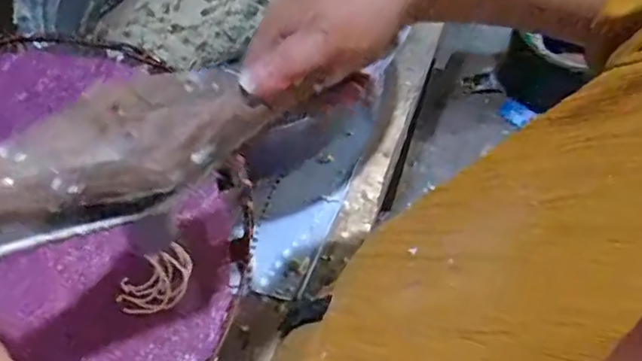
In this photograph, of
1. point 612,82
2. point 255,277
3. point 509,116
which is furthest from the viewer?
point 509,116

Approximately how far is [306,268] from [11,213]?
413 millimetres

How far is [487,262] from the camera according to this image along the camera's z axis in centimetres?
29.4

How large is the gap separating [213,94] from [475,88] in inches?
57.86

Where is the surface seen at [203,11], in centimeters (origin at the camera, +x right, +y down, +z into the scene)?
(-14.8, -21.2, 73.7)

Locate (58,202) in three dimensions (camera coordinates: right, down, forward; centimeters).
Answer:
(-12.4, 1.0, 27.6)

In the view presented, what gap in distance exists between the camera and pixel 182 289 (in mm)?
424

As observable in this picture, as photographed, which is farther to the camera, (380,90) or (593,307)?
(380,90)

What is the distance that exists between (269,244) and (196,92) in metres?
0.38

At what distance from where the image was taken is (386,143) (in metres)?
0.74

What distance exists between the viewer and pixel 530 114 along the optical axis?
1672 millimetres

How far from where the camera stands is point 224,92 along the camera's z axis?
0.31 meters

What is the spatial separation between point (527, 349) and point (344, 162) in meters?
0.48

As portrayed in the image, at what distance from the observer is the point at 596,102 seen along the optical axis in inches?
12.14

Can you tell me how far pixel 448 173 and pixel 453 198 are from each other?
1264 millimetres

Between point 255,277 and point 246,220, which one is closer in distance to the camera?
point 246,220

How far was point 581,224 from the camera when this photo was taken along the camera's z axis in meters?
0.27

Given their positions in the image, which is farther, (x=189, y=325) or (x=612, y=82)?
(x=189, y=325)

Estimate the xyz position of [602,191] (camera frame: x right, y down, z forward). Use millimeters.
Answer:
(130, 5, 272)

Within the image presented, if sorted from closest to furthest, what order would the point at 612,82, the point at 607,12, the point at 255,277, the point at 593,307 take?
the point at 593,307 < the point at 612,82 < the point at 607,12 < the point at 255,277

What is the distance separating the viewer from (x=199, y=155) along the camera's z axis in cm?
29.9

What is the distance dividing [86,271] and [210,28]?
403 mm

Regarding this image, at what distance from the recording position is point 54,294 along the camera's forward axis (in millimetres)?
416
